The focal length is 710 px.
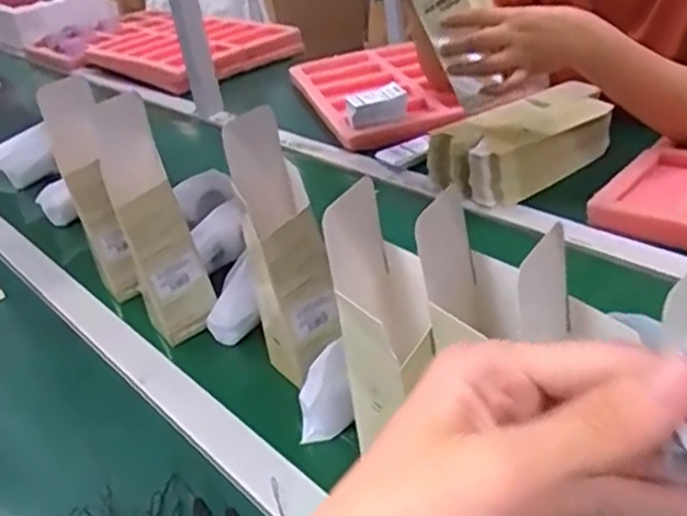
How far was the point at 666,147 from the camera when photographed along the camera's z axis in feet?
3.053

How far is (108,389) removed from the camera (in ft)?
2.283

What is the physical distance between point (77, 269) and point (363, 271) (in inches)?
29.60

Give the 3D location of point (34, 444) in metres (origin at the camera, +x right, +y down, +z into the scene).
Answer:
(-0.301, 0.181, 0.689)

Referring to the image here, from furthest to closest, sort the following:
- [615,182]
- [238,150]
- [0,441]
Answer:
[615,182], [0,441], [238,150]

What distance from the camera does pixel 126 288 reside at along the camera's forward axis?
0.806m

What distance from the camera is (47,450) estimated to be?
69.7 cm

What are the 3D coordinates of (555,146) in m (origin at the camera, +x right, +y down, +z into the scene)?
(0.286, -0.150, 0.953)

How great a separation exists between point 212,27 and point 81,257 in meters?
0.997

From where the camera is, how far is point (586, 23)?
0.851 metres

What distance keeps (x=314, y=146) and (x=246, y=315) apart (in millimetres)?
592

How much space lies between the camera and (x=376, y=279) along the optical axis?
469 millimetres

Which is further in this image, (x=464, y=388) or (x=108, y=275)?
(x=108, y=275)

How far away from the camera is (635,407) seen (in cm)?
19.0

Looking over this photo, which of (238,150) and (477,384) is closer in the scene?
(477,384)

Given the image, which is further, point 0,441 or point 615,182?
point 615,182

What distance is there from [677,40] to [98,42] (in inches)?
72.35

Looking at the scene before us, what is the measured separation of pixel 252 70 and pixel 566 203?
1.045 metres

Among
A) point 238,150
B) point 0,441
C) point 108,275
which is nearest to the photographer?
point 238,150

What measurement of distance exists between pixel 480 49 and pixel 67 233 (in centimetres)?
65.0

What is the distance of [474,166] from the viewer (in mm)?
908

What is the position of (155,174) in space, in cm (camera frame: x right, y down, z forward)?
(-20.3, -9.1, 76.5)

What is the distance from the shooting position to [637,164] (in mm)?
904
